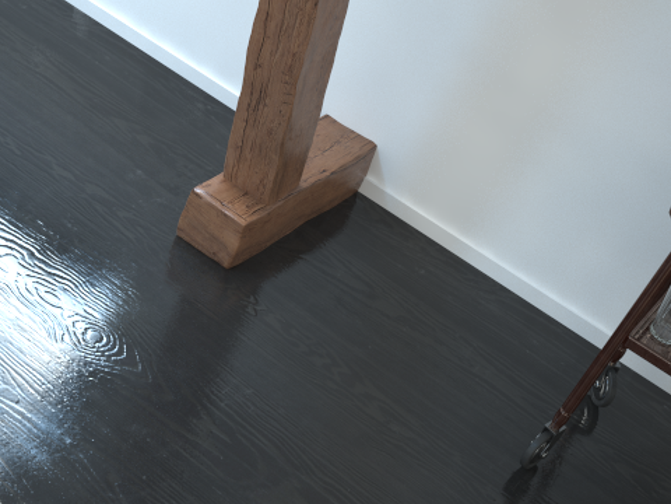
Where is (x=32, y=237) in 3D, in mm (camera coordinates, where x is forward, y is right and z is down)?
(2912, -722, -34)

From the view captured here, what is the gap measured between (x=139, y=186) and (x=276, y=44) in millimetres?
651

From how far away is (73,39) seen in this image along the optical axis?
3.68 m

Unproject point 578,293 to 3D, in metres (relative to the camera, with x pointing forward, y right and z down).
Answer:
(3.27, 0.62, 0.10)

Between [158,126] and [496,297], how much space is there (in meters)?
1.04

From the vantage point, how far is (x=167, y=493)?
2.45 m

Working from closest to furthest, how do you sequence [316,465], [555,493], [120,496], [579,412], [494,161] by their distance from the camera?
[120,496] → [316,465] → [555,493] → [579,412] → [494,161]

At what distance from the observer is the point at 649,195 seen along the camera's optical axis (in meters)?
3.07

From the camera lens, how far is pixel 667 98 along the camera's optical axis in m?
2.95

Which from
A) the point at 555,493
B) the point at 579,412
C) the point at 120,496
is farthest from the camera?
the point at 579,412

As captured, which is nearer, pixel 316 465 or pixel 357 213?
pixel 316 465

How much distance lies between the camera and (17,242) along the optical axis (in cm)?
288

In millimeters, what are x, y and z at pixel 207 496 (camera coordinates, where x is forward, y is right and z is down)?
(2473, -255, 485)

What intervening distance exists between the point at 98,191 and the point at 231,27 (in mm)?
715

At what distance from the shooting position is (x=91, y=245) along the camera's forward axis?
116 inches

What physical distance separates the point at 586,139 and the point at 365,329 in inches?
28.1

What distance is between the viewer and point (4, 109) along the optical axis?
3.28m

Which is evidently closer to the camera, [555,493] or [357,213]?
[555,493]

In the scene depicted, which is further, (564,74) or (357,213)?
(357,213)

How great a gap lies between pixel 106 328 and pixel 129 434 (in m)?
0.31

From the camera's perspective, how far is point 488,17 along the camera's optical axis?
3112mm

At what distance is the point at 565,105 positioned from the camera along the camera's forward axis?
3093mm

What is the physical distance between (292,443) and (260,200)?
66 centimetres
